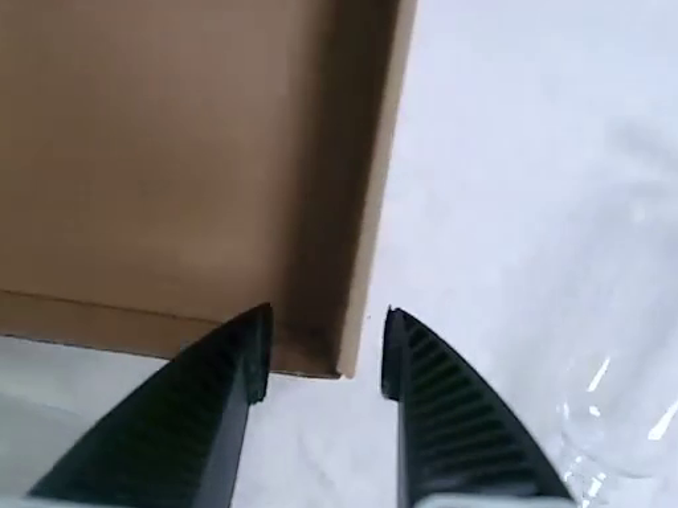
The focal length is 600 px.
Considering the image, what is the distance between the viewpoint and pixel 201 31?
0.218 metres

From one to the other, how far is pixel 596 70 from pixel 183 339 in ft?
0.552

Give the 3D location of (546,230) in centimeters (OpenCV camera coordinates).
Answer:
(7.3, -0.8, 21.4)

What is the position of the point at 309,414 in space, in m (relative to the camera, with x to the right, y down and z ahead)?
(-0.011, 0.058, 0.214)

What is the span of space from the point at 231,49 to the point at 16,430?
0.524 feet

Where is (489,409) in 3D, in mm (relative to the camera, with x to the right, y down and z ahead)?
(26, 27, 102)

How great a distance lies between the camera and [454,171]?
215 mm

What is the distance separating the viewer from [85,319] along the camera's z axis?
192 millimetres

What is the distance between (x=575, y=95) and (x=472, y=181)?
0.046 m

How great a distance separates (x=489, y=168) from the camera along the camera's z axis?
0.704ft

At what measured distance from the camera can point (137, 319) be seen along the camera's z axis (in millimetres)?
203

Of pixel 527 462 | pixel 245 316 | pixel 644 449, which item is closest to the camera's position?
pixel 527 462

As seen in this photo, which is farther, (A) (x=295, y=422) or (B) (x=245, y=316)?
(A) (x=295, y=422)

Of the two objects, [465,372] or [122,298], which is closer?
[465,372]

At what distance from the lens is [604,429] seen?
8.34 inches

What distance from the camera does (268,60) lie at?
21.8cm

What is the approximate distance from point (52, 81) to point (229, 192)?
0.077 meters

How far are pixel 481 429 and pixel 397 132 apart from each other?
138mm

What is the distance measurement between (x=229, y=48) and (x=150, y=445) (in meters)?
0.164

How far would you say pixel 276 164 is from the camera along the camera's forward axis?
217 mm

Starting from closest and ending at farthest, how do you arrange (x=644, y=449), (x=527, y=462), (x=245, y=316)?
1. (x=527, y=462)
2. (x=245, y=316)
3. (x=644, y=449)

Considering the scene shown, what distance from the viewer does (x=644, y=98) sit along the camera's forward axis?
0.214 meters

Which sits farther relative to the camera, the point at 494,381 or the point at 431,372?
the point at 494,381
